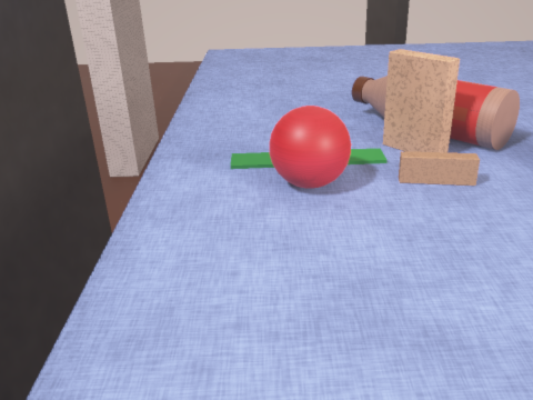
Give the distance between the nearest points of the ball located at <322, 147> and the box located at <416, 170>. ~0.042 m
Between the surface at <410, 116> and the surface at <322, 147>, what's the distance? ~0.131 m
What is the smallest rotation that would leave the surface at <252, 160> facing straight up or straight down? ~2 deg
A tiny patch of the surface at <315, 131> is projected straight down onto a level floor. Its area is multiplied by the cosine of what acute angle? ~48 deg
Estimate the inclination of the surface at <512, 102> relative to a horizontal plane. ~90 deg
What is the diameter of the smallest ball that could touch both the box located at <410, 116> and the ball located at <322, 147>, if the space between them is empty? ~0.083 m
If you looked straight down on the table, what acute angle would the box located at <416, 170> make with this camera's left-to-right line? ~10 deg
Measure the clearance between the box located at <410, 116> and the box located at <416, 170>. ~0.037 m
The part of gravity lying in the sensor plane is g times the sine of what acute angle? ~63 deg
